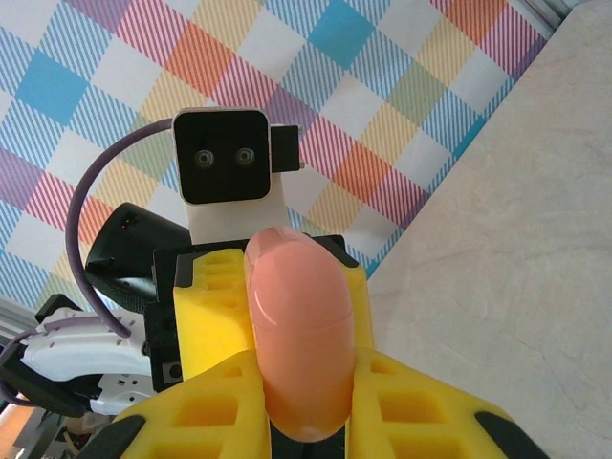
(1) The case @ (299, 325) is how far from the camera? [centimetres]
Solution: 7.2 centimetres
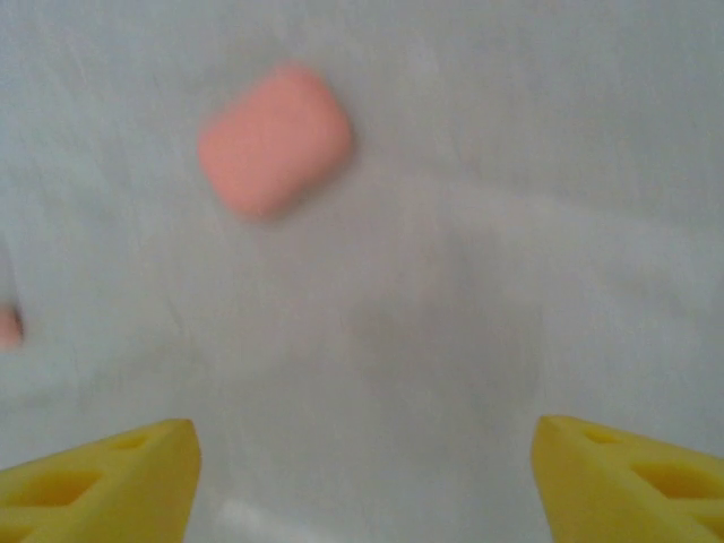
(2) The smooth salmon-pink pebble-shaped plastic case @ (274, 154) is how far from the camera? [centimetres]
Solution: 17.0 centimetres
